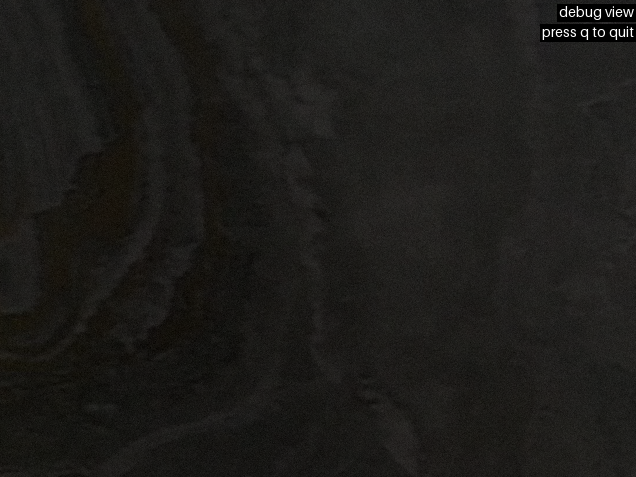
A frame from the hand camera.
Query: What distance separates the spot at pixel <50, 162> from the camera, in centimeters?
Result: It's roughly 8 cm from the lens.
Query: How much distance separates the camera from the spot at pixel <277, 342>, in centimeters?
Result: Roughly 9 cm.
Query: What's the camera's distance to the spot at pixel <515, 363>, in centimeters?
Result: Depth: 9 cm.
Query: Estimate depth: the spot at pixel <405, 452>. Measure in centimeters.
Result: Somewhere near 9 cm.
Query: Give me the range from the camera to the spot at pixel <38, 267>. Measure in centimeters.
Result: About 8 cm from the camera.
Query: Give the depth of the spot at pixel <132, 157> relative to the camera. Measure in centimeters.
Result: 8 cm.
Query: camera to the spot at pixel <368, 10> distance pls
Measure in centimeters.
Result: About 8 cm.
